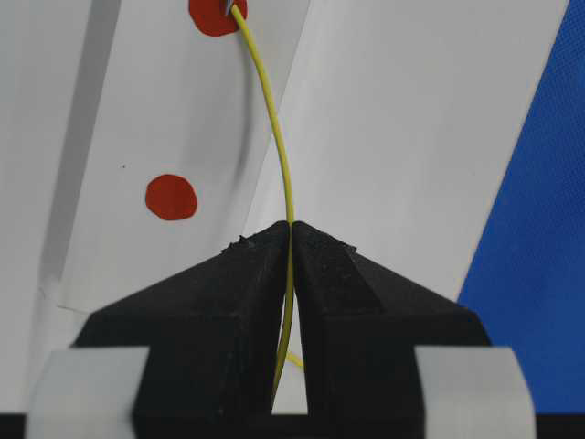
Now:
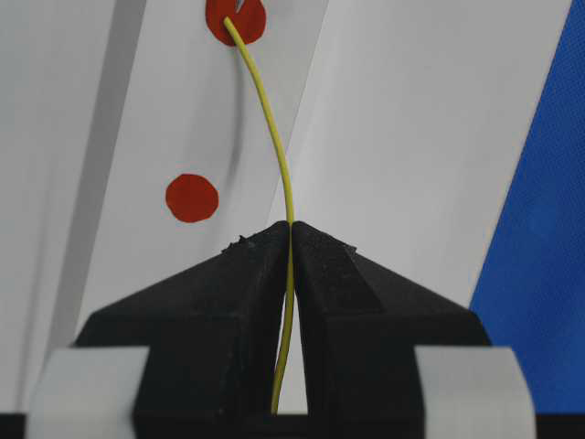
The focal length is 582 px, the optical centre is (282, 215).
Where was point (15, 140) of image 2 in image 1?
out of view
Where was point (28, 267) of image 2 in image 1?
[37, 95]
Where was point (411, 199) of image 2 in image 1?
[449, 37]
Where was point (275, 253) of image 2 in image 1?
on the gripper
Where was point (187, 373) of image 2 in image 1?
on the gripper
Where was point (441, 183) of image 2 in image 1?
[481, 20]
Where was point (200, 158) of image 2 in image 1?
out of view
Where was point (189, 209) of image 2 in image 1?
[214, 20]
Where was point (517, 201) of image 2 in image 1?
[560, 47]
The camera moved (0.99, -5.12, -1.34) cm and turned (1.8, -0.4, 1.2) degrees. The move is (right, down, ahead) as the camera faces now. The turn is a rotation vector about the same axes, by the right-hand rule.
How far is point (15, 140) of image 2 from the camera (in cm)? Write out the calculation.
Match in image 1: out of view, so can't triangulate
Estimated depth ≈ 20.0 cm
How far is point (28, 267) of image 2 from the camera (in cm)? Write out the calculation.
Match in image 1: (37, 95)
Lens distortion: small
Without the rotation = (37, 95) rotated by (-1.8, 0.4, -1.2) degrees = (41, 119)
Parallax in y = 119 - 267 = -148 px
Pixels from centre = 119 - 215 = -96 px
Depth = (focal length * move down - pixels from centre * move ahead) / parallax = (582 * (-5.12) - (-96) * (-1.34)) / (-148) = (-2979.84 - 128.64) / (-148) = -3108.48 / (-148) = 21.0 cm
